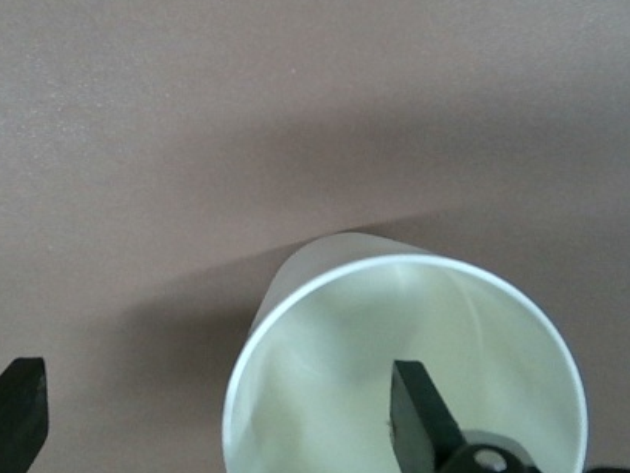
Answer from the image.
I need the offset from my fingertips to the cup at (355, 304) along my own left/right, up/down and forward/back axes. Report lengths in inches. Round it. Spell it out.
right by two inches / up by zero inches / forward by two inches
